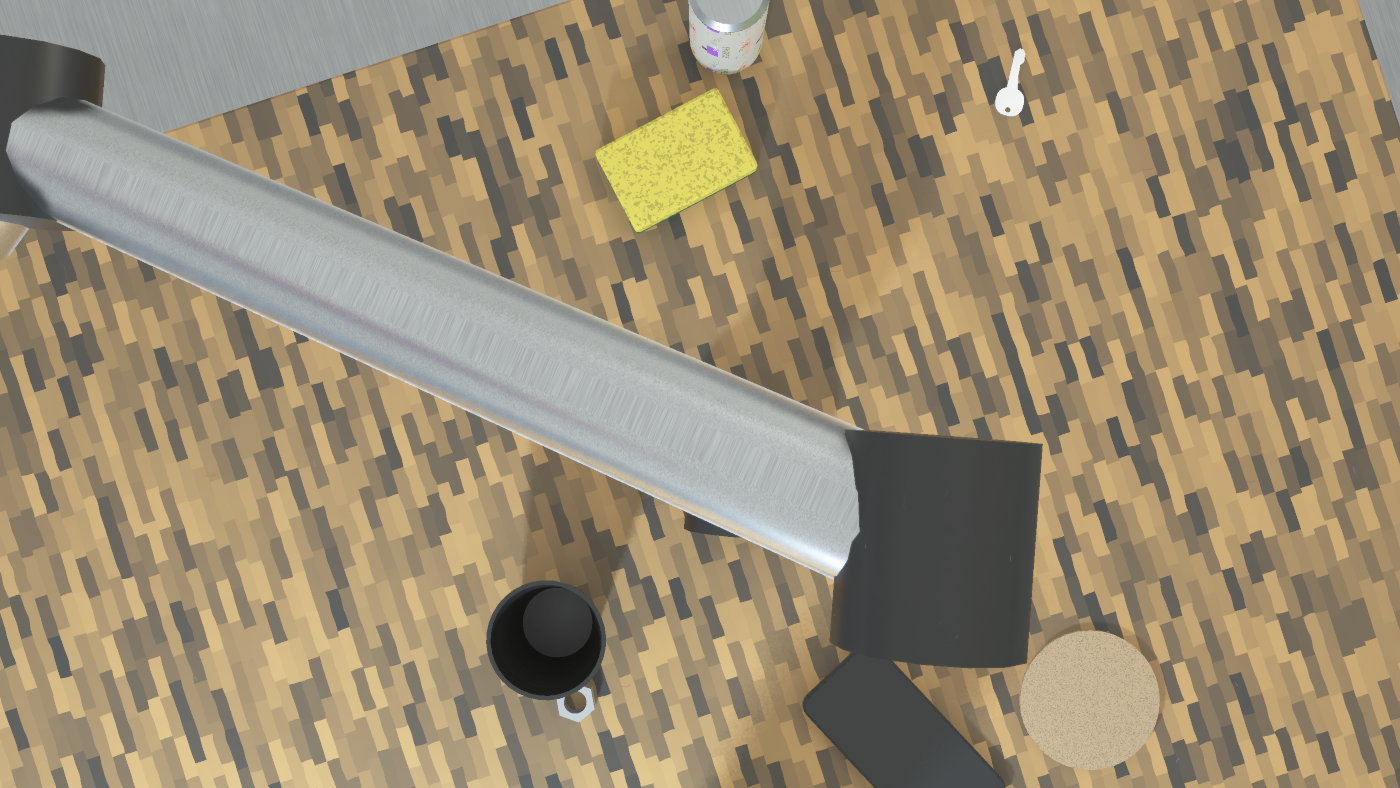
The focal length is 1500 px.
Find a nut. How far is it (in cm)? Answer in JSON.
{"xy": [580, 712], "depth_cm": 108.6}
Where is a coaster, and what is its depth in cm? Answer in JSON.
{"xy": [1089, 699], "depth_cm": 109.5}
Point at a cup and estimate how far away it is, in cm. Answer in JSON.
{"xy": [546, 640], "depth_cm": 109.5}
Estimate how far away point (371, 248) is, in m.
0.615
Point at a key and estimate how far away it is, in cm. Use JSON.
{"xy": [1011, 91], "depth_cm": 109.8}
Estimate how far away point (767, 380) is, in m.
1.100
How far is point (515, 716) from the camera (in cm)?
109.9
